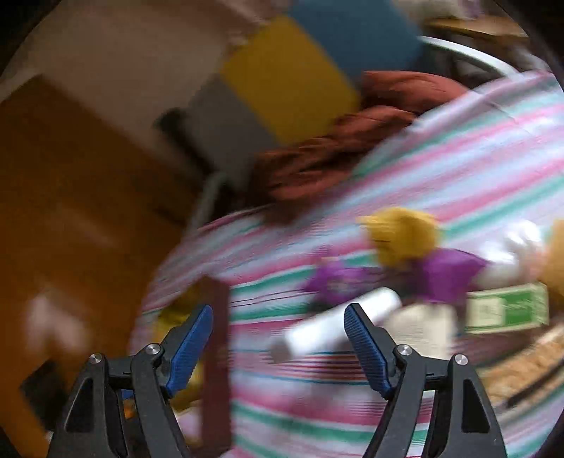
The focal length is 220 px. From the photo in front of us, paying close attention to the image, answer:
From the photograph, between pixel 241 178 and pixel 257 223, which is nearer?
pixel 257 223

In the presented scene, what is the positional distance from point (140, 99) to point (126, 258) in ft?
3.29

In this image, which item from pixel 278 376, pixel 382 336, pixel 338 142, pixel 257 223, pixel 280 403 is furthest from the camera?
pixel 257 223

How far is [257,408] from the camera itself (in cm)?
19.9

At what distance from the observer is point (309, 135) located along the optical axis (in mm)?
784

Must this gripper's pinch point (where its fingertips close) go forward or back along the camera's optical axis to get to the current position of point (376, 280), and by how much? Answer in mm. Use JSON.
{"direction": "forward", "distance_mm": 67}

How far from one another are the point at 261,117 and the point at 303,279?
2.545ft

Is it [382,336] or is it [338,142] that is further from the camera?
[338,142]

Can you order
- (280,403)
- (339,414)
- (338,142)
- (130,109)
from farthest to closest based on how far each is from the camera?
(130,109), (338,142), (280,403), (339,414)

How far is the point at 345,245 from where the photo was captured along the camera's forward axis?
0.25m

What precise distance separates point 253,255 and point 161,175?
4.321 feet

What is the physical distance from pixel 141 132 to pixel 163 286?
117.1cm

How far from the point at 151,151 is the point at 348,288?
1.64 meters

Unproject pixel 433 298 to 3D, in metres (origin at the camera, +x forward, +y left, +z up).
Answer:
(0.121, -0.111, -0.037)

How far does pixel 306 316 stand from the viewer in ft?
0.76

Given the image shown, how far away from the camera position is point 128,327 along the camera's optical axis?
88.1 cm

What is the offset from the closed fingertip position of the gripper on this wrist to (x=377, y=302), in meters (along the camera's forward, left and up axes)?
(0.010, -0.070, -0.004)

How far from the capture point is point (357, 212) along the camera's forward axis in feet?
0.84

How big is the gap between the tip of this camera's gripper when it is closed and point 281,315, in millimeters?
136

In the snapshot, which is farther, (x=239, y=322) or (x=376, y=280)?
(x=239, y=322)

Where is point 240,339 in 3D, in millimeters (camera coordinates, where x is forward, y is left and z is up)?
(283, 52, -133)

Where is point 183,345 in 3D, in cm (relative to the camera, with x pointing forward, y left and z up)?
(7.7, 3.9, -4.1)

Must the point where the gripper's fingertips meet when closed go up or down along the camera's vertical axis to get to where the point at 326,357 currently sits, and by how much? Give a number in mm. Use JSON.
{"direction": "down", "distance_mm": 72}

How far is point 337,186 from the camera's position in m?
0.31

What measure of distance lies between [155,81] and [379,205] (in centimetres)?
138.6

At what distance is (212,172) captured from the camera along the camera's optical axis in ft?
3.72

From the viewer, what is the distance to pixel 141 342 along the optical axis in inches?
25.34
